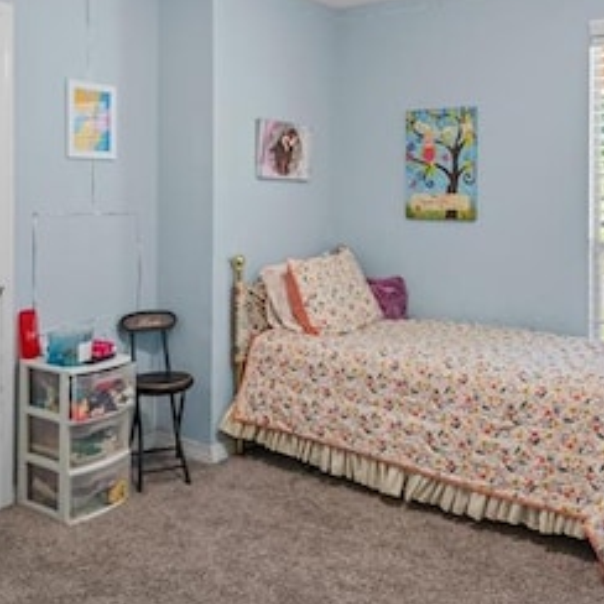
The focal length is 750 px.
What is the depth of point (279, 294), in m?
3.91
